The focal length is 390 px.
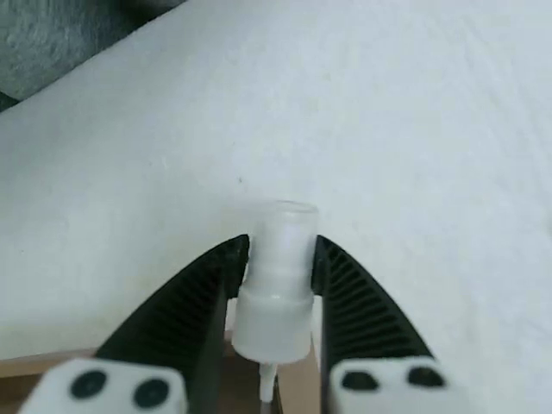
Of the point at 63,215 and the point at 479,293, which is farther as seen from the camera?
the point at 63,215

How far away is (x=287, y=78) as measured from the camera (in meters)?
0.211

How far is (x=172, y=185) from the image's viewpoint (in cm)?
21.9

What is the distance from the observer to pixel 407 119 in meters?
0.184

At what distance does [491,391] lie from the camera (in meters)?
0.148

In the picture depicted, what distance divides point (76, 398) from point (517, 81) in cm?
19.5

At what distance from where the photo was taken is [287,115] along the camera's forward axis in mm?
205

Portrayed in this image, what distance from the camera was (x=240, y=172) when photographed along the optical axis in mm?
206

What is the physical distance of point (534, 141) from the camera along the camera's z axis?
0.539 feet

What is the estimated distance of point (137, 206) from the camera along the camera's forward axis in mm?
224

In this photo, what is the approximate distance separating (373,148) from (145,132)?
0.136 m

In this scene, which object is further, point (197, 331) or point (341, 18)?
point (341, 18)

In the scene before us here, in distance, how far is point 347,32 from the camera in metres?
0.207

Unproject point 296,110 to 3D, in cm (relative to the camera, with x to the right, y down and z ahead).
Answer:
(0.6, -5.1, 20.5)

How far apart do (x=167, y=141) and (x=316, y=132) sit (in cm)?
9.0

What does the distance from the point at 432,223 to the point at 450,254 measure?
0.048 ft

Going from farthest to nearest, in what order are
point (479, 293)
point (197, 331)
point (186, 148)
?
point (186, 148) → point (479, 293) → point (197, 331)

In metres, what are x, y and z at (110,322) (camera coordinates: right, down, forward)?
(-0.093, 0.061, 0.209)

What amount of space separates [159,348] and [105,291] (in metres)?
0.150

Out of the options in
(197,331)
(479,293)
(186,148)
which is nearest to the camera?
(197,331)

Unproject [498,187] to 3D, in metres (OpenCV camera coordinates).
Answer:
(0.090, -0.008, 0.165)

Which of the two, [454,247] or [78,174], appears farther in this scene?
[78,174]

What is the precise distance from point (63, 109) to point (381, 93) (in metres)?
0.210
